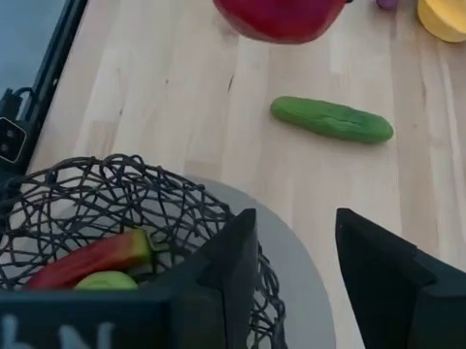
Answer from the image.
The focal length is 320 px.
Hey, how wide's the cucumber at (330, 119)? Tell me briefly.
Approximately 4.1cm.

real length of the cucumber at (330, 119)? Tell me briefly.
I'd put the cucumber at (330, 119) at 16.6cm.

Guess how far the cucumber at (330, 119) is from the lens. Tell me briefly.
Roughly 40.4cm from the viewpoint.

